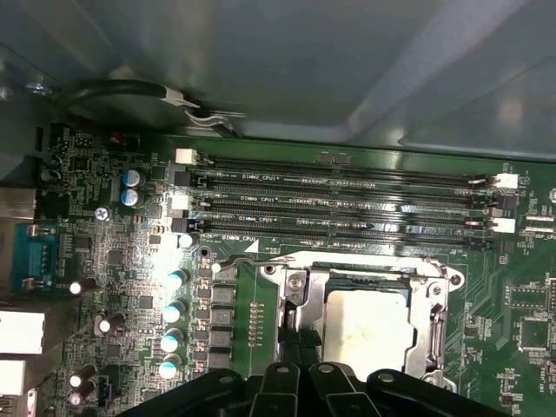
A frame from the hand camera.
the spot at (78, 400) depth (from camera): 6.1 inches.
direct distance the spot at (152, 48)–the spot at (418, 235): 5.7 inches.
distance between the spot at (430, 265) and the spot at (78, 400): 7.1 inches.
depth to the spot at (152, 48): 3.7 inches.
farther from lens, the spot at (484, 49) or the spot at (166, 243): The spot at (166, 243).
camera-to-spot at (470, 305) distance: 7.0 inches.
